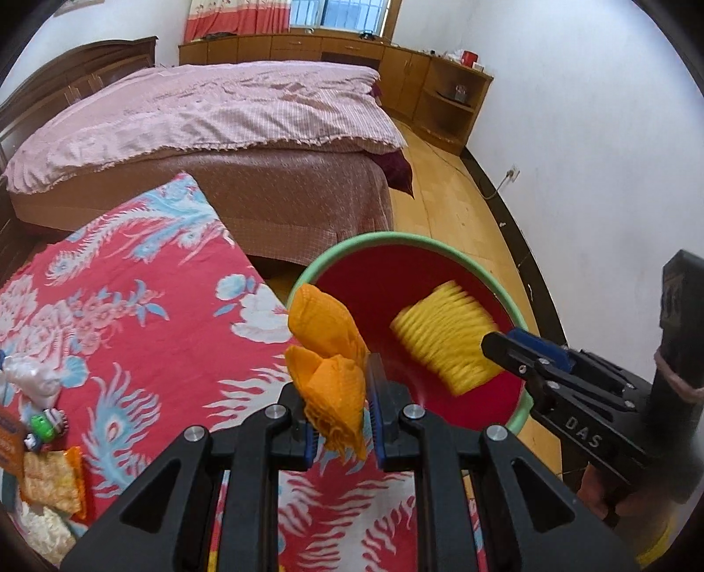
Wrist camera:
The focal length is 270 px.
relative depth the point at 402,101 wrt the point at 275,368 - 195.2 cm
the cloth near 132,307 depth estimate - 16.3 cm
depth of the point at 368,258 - 28.9 cm
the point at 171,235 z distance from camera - 21.3 cm
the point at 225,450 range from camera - 6.4 cm
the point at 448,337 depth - 19.1 cm
